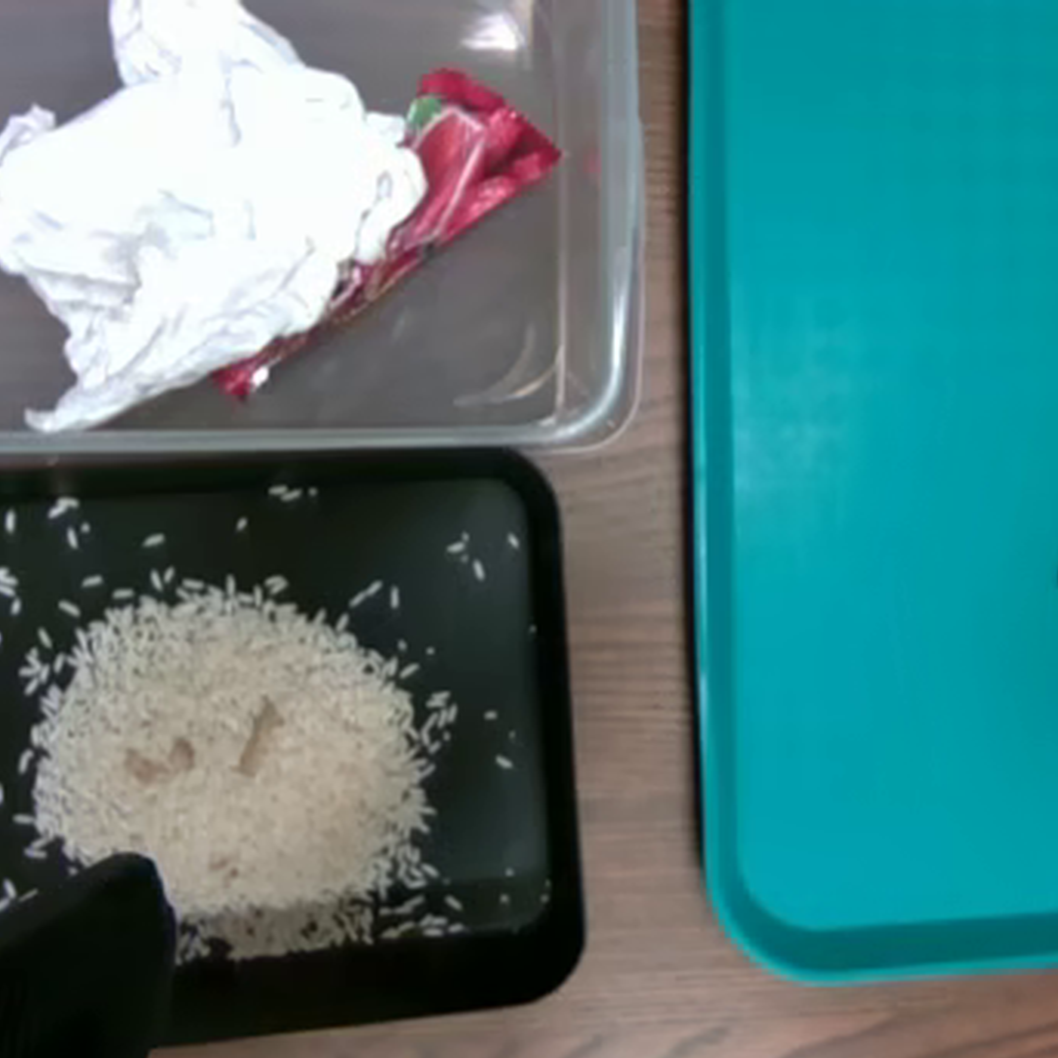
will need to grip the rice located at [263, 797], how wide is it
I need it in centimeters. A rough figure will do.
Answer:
13 cm.
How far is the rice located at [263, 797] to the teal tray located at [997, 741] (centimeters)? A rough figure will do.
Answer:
27 cm.
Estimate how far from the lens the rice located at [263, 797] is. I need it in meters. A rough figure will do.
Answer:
0.35 m.
